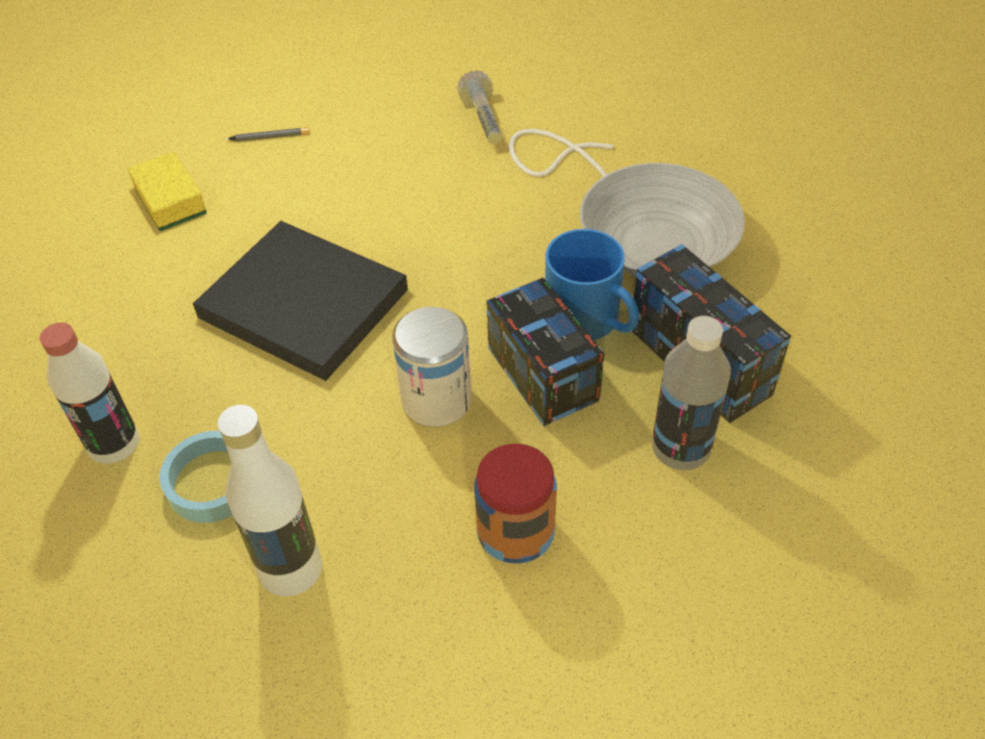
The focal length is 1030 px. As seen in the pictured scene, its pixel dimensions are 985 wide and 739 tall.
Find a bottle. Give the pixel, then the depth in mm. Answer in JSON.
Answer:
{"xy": [692, 396], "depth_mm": 938}

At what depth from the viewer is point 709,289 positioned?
1.051m

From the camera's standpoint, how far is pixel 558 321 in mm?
1052

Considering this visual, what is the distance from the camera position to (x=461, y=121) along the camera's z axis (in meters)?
1.390

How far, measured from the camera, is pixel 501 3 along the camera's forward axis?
157.1 cm

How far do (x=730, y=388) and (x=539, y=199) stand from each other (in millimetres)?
389

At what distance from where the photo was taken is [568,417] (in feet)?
3.522

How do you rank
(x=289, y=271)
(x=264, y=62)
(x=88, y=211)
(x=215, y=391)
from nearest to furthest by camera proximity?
(x=215, y=391) < (x=289, y=271) < (x=88, y=211) < (x=264, y=62)

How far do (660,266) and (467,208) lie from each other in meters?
0.306

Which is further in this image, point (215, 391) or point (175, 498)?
point (215, 391)

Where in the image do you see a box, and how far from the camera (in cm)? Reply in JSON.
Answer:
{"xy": [302, 298], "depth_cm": 115.4}

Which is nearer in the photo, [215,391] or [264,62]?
[215,391]

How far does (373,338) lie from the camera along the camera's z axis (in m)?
1.149

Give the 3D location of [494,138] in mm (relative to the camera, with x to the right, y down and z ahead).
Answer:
(3, -297, 1327)

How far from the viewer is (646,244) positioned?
1227 millimetres

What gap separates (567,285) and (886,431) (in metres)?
0.358

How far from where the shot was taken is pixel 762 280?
1.191 m

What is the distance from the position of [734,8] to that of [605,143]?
0.386 meters

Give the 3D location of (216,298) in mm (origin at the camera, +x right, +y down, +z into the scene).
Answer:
(-308, -79, 1157)
